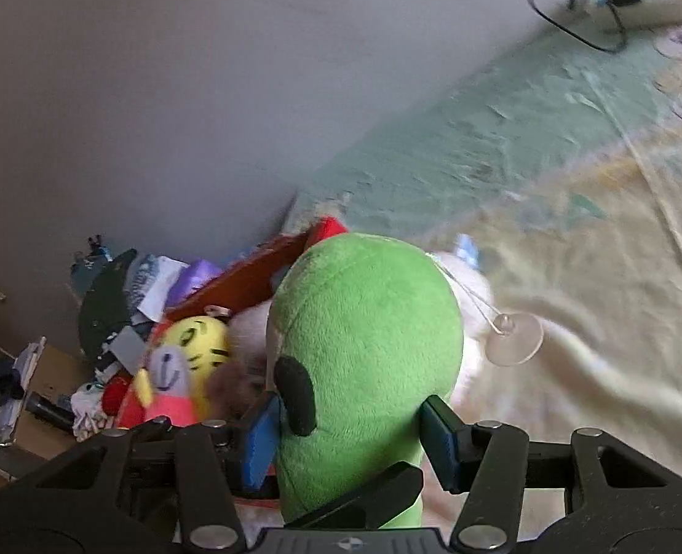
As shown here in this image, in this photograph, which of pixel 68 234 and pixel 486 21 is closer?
pixel 486 21

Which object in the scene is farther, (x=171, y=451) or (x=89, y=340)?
(x=89, y=340)

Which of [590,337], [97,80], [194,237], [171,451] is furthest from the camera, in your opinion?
[194,237]

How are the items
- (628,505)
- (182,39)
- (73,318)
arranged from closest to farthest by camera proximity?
(628,505)
(182,39)
(73,318)

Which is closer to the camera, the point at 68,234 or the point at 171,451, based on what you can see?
the point at 171,451

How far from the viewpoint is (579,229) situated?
0.32 m

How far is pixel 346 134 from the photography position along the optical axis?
2.378 ft

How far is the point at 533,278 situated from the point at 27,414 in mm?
1316

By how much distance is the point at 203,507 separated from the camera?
0.06 meters

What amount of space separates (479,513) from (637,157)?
0.35 metres

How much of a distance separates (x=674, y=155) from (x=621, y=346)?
165mm

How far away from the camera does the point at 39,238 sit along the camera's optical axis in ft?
3.72

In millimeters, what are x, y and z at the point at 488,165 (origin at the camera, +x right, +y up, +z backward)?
(153, 117, -453)

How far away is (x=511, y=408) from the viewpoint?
0.904 ft

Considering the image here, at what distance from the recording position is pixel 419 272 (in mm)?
138

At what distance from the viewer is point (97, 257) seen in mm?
1054

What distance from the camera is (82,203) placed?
97.8 cm

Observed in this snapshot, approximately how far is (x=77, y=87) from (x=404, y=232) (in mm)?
696

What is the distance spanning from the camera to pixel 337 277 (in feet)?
0.43

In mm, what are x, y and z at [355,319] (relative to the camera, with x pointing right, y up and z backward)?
(4, -11, -124)

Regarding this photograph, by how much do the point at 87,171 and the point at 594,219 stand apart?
979 millimetres

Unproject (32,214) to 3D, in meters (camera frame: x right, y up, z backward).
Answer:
(-0.848, 0.179, -1.051)

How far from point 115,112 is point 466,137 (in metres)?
0.65
